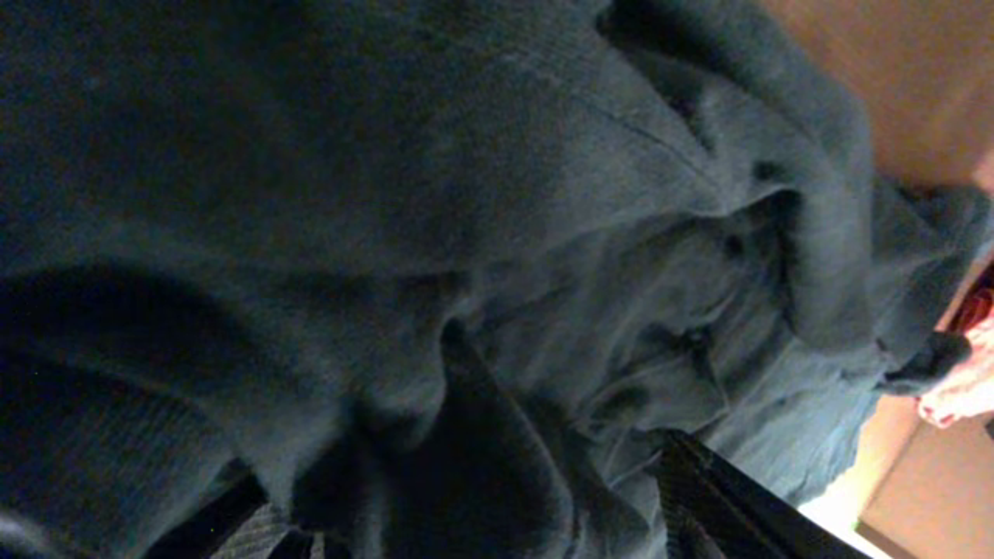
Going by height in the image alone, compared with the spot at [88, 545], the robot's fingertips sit higher.
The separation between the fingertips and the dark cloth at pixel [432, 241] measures 4.5 cm.
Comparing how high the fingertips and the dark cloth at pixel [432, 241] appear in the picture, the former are lower.
